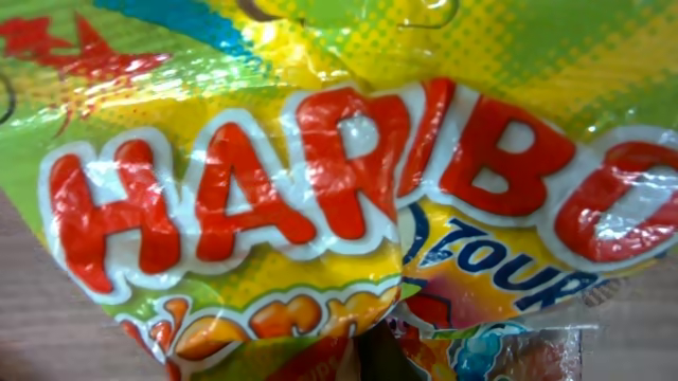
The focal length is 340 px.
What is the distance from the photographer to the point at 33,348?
3.59 inches

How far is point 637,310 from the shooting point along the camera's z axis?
0.10m

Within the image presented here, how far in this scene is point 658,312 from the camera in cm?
10.2

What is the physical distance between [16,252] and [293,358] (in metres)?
0.07

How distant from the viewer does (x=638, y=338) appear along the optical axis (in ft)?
0.34

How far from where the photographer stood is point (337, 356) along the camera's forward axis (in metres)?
0.06

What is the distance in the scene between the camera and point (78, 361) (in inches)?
3.69

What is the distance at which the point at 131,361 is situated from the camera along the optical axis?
0.10 metres

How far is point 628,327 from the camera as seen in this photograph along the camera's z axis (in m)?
0.10

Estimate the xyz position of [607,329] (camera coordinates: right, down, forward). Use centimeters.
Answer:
(8.2, 4.2, 10.2)

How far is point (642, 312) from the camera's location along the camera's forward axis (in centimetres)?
10.1

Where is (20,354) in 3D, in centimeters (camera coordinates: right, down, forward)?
(-8.4, 4.4, 9.1)

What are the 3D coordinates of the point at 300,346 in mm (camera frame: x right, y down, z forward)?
(-6, 26, 57)
